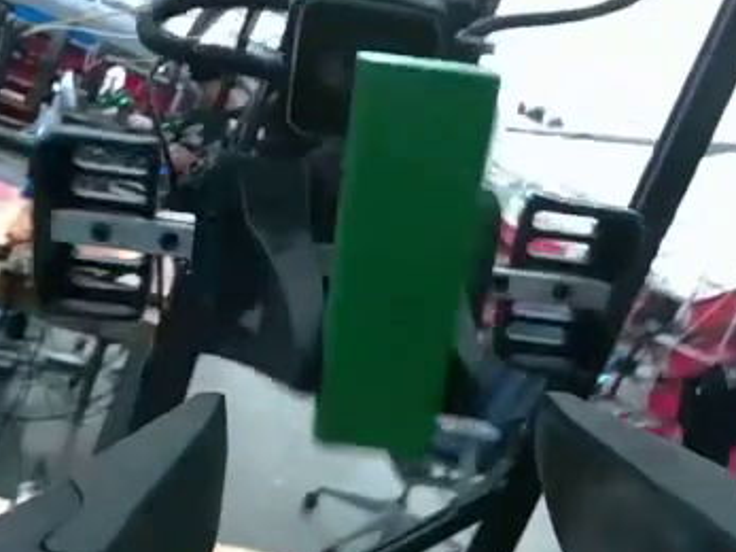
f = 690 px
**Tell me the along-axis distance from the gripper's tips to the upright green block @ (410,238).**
Around 2.4 cm forward.

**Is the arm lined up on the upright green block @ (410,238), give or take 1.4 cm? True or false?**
false

